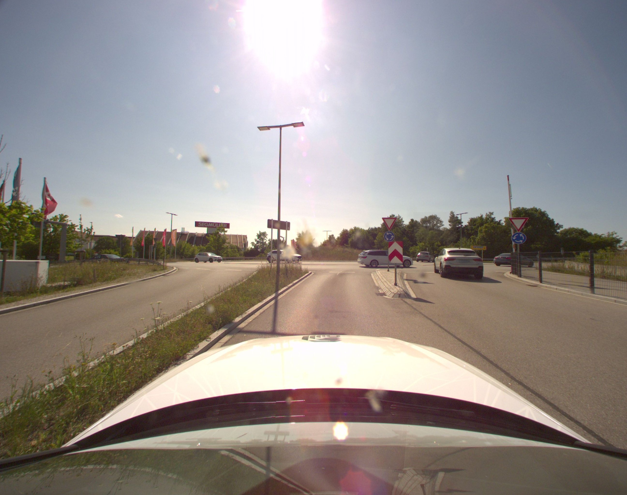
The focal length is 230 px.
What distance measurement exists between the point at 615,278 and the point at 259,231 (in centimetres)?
7203

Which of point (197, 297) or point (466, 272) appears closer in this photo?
point (197, 297)

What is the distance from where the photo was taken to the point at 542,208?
57.9 meters

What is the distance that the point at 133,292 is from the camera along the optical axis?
27.3 ft

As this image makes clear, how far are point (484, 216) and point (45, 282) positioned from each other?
75162 mm

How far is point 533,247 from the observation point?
52.2 meters

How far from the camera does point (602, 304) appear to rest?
5.99 m

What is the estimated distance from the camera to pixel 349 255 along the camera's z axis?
3547 cm

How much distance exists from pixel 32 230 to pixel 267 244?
6597 centimetres

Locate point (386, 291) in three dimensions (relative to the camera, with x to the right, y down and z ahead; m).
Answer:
(2.31, 1.50, 7.87)

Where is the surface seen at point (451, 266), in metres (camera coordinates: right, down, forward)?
(6.43, 0.99, 11.24)

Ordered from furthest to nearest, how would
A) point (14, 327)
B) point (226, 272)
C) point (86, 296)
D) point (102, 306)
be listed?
1. point (226, 272)
2. point (86, 296)
3. point (102, 306)
4. point (14, 327)

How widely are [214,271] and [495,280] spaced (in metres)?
16.1

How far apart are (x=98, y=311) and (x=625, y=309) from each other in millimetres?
12492

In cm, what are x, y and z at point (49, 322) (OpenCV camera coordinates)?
(-575, 161, 503)

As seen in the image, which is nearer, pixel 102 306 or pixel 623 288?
pixel 102 306

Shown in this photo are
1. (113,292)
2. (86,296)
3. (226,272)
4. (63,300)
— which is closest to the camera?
(63,300)

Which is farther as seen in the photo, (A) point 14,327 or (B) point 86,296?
(B) point 86,296

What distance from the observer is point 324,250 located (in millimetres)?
39240

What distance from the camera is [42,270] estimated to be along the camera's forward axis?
41.4ft

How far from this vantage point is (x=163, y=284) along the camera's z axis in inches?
393

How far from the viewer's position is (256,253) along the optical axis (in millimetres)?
70850

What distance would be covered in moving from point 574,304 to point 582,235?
269 feet
